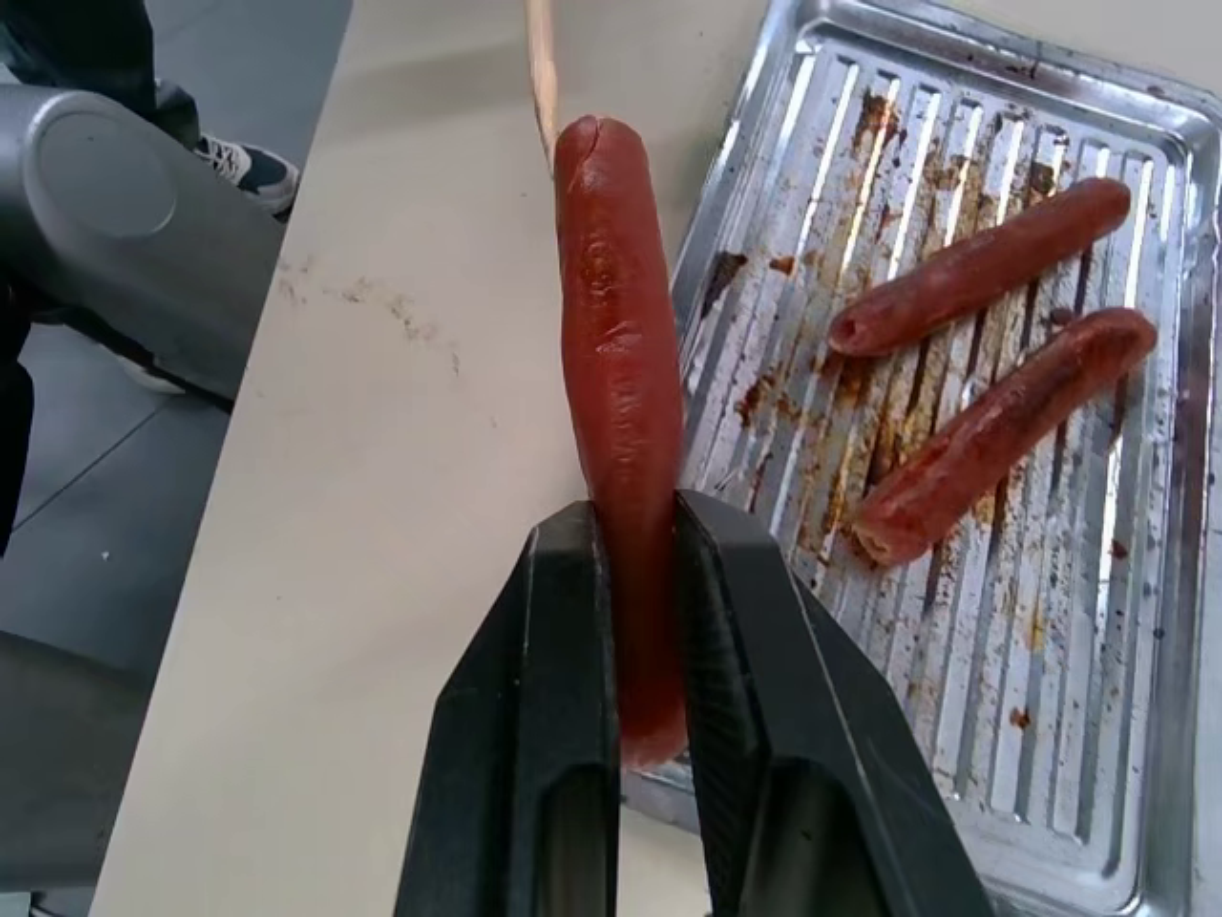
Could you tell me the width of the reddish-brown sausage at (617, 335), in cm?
roughly 1.3 centimetres
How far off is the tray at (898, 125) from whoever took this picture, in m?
roughly 0.214 metres
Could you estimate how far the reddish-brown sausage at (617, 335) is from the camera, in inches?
roughly 3.7 inches
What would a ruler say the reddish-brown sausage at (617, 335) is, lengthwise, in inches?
roughly 3.3 inches
